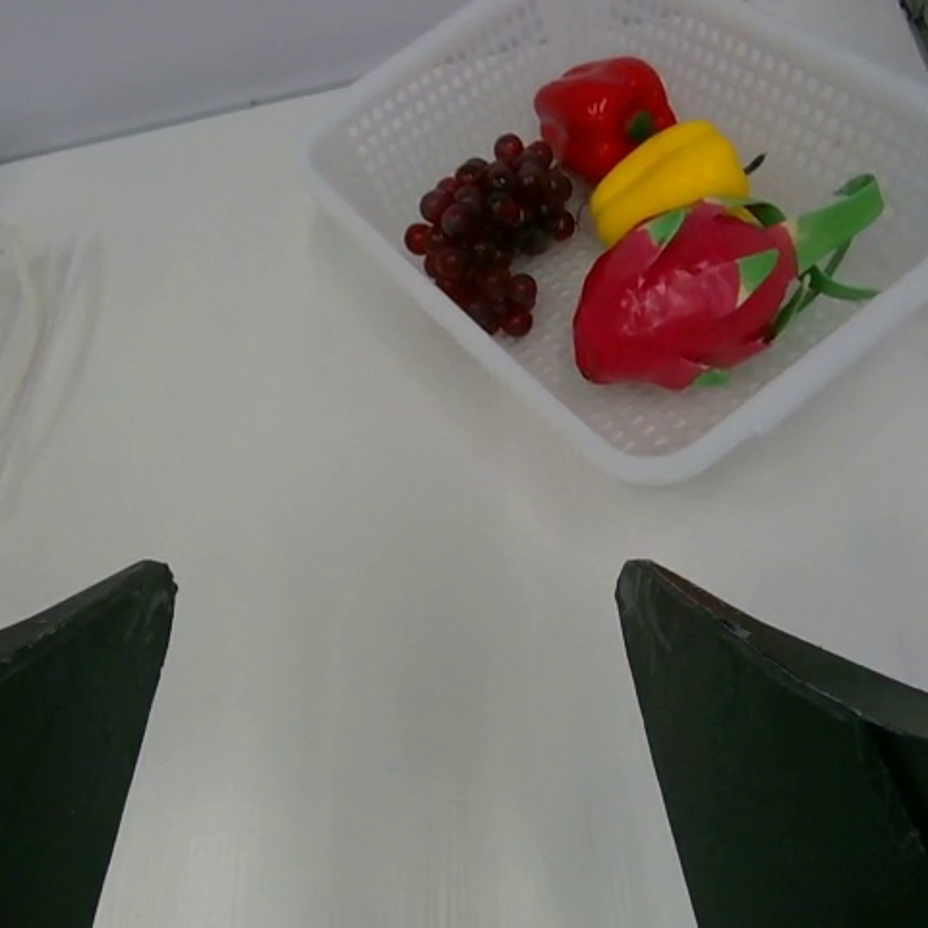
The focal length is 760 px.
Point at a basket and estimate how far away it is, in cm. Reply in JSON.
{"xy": [830, 116], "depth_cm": 42.1}
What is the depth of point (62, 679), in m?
0.101
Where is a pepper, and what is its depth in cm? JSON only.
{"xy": [685, 165], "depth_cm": 43.8}
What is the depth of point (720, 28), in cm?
45.1
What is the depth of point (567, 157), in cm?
50.8
